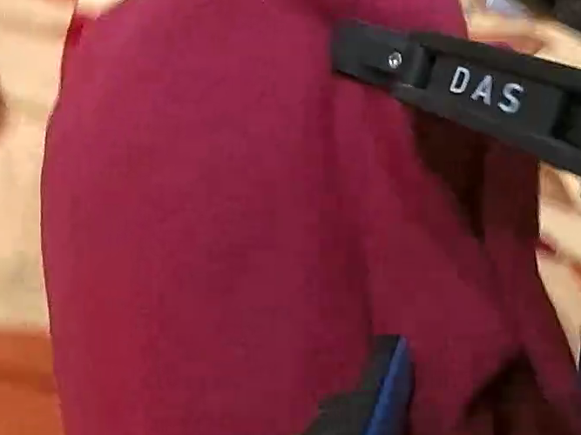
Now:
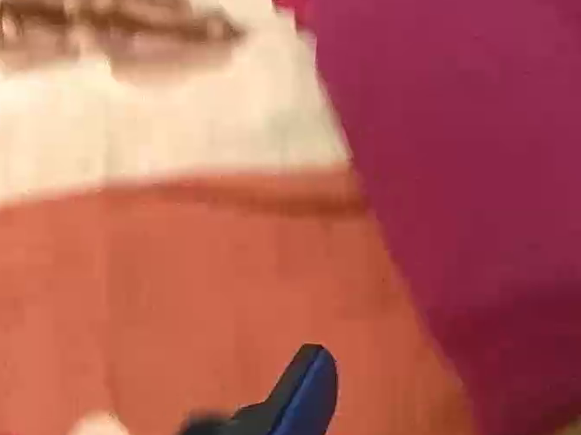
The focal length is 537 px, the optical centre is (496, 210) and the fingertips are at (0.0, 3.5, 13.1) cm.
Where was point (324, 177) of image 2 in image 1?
[38, 344]
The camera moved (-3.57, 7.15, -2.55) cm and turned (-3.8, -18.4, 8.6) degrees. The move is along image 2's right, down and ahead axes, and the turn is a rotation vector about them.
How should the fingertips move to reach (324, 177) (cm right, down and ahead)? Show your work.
Match in image 1: (38, 344)
Lens distortion: too large to triangulate
Depth by eye ≈ 21.1 cm
Right of the camera ≈ -7.0 cm
Down from the camera ≈ -1.4 cm
From the fingertips = (right, down, depth) - fingertips = (-7.0, -1.4, 21.1) - (0.0, 3.5, 13.1) = (-7.0, -4.9, 8.0) cm
Between the fingers? no
